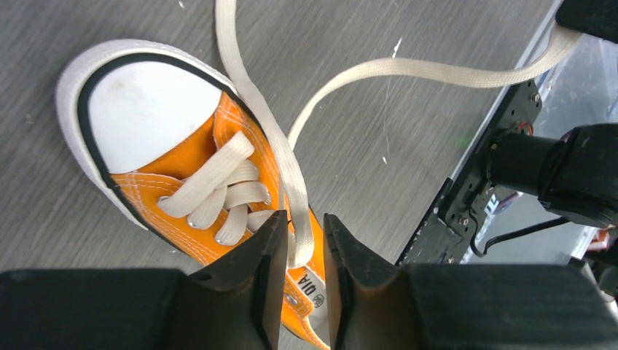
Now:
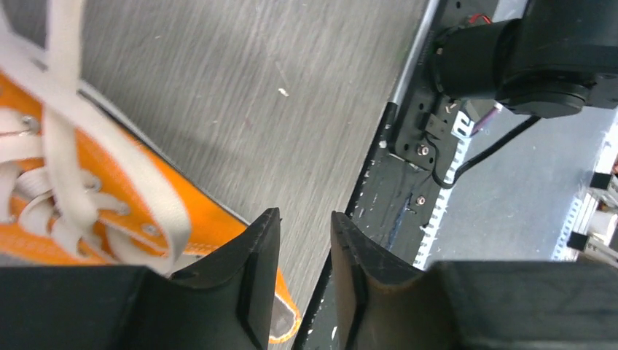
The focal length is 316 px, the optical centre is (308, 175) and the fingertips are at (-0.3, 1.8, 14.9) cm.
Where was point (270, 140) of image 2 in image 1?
[366, 196]
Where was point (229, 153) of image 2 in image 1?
[338, 202]
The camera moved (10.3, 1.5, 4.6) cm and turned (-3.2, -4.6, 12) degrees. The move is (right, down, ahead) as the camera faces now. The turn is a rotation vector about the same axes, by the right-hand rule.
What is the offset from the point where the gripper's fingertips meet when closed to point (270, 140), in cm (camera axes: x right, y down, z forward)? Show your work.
In image 1: (366, 196)
Lens distortion: small
Corrected for the turn = (366, 196) rotated by (3.2, 4.6, -12) degrees = (394, 163)
Disparity in x = 394 - 270 = 124 px
Pixels from centre = 394 - 308 = 86 px
Depth = (focal length * move right - pixels from centre * move ahead) / disparity = (316 * 10.3 - 86 * 4.6) / 124 = (3254.8 - 395.6) / 124 = 2859.2 / 124 = 23.1 cm
Right of the camera = (x - centre x) * depth / focal length = (270 - 308) * 23.1 / 316 = -2.8 cm
Down from the camera = (y - centre y) * depth / focal length = (140 - 175) * 23.1 / 316 = -2.6 cm
Offset = (right, down, depth) - fingertips = (-2.8, -2.6, 23.1) - (-0.3, 1.8, 14.9) = (-2.5, -4.4, 8.2) cm
If I closed now, would that point be between the fingertips? no
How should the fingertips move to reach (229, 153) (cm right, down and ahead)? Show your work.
In image 1: (338, 202)
Lens distortion: small
Corrected for the turn = (338, 202) rotated by (3.2, 4.6, -12) degrees = (367, 175)
Disparity in x = 367 - 229 = 138 px
Pixels from centre = 367 - 308 = 59 px
Depth = (focal length * move right - pixels from centre * move ahead) / disparity = (316 * 10.3 - 59 * 4.6) / 138 = (3254.8 - 271.4) / 138 = 2983.4 / 138 = 21.6 cm
Right of the camera = (x - centre x) * depth / focal length = (229 - 308) * 21.6 / 316 = -5.4 cm
Down from the camera = (y - centre y) * depth / focal length = (153 - 175) * 21.6 / 316 = -1.5 cm
Offset = (right, down, depth) - fingertips = (-5.4, -1.5, 21.6) - (-0.3, 1.8, 14.9) = (-5.1, -3.3, 6.7) cm
If I closed now, would that point be between the fingertips? no
